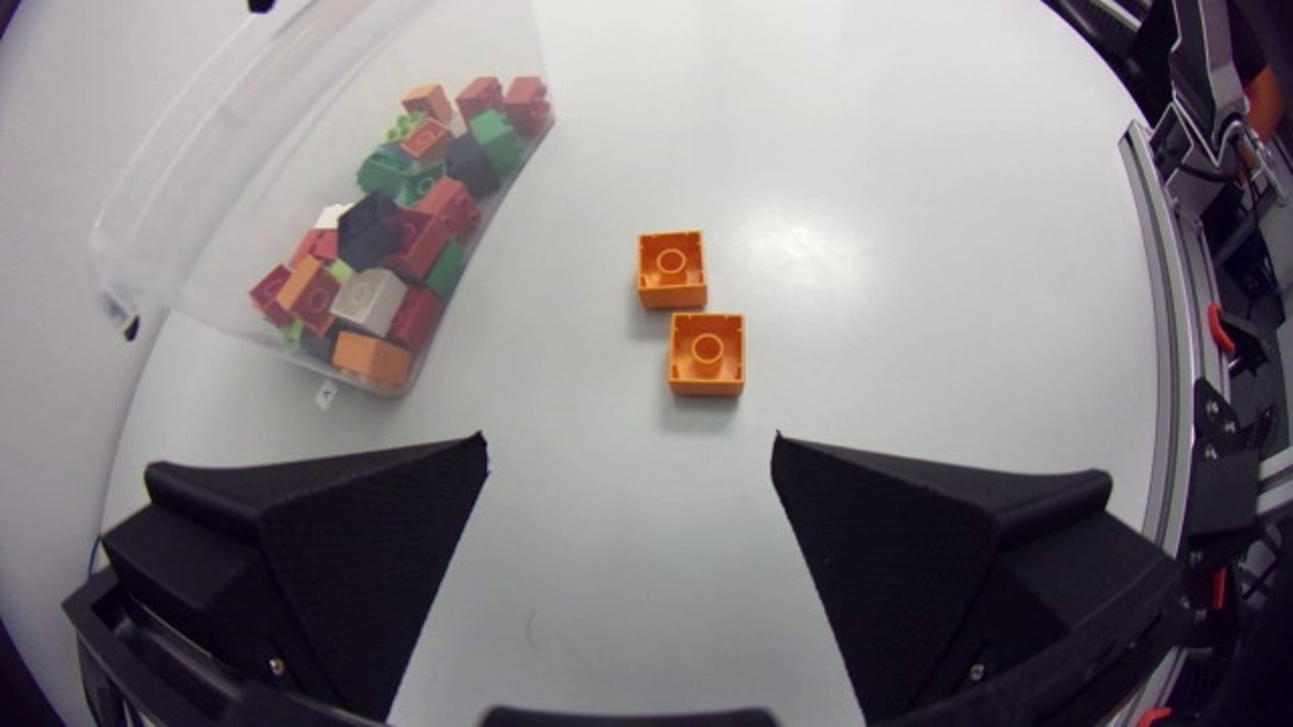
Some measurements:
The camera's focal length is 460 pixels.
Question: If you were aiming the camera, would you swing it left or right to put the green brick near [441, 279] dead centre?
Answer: Left.

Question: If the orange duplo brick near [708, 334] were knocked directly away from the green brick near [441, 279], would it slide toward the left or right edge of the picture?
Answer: Right.

